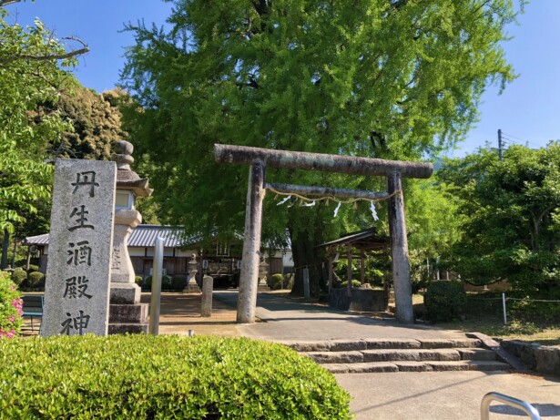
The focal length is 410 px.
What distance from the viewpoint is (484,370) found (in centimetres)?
691

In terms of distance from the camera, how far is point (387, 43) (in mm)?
12164

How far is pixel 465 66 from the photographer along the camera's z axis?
14.1 meters

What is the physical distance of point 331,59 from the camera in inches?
488

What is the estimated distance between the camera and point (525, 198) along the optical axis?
10547mm

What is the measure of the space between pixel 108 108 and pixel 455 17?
40008 millimetres

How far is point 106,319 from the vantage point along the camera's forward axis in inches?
192

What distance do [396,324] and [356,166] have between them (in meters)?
3.98

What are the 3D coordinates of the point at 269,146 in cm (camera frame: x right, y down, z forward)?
(-31, -194, 1255)

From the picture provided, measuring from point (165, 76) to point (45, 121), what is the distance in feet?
25.3

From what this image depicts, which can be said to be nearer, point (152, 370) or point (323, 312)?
point (152, 370)

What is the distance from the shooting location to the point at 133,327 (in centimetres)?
670

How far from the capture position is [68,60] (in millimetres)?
7781

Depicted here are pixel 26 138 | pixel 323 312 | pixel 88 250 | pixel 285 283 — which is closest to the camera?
pixel 88 250

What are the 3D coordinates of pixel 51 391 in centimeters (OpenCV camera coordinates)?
(-145, 115, 261)

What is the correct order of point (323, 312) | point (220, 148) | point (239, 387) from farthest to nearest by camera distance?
point (323, 312) → point (220, 148) → point (239, 387)

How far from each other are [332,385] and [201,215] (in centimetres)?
1185

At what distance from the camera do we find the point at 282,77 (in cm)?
1212

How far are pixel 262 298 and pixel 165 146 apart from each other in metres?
7.92

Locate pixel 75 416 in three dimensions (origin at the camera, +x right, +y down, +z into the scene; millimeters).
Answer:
(-1250, 1261, 2512)

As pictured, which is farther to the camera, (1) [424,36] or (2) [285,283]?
(2) [285,283]

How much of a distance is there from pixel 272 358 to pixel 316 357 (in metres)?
3.81

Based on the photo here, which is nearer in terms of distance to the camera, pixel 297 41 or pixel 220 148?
pixel 220 148
